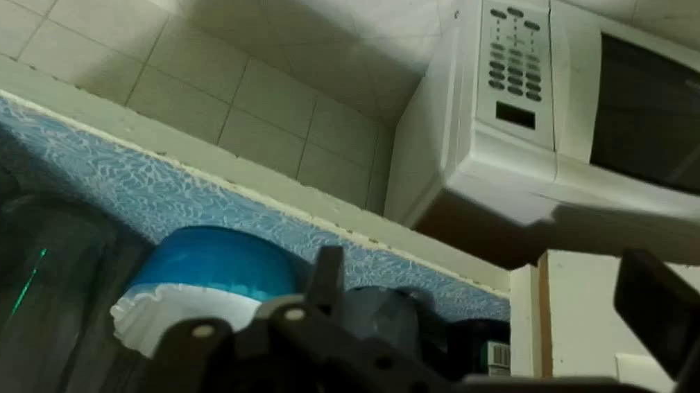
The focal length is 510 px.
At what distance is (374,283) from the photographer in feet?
1.339

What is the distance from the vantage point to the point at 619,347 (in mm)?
324

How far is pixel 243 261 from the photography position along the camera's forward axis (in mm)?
345

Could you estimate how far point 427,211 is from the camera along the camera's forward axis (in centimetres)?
50.3

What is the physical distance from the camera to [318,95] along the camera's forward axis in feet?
2.555

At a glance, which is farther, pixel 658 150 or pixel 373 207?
pixel 373 207

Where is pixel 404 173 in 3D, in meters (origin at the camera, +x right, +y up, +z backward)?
(0.070, 0.029, -0.643)

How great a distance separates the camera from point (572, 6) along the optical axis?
1.821 feet

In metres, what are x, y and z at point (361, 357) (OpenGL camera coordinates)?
(0.002, -0.029, -0.092)

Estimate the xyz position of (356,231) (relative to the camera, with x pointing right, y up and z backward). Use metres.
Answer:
(0.005, -0.024, -0.340)

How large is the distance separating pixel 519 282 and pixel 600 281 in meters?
0.061

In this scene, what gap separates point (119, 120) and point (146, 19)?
1.496 ft

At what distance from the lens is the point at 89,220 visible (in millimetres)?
361

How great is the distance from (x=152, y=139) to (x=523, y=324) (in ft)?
0.918

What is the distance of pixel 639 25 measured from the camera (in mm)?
582

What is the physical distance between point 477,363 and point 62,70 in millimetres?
547

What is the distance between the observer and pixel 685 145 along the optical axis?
19.30 inches

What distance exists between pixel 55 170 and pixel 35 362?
0.120 m

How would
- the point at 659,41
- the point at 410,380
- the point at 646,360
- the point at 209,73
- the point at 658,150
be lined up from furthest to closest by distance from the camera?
the point at 209,73
the point at 659,41
the point at 658,150
the point at 646,360
the point at 410,380

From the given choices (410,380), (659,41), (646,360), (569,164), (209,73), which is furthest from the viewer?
(209,73)

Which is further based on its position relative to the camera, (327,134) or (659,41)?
(327,134)

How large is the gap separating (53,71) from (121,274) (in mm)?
330

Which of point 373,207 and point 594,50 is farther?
point 373,207
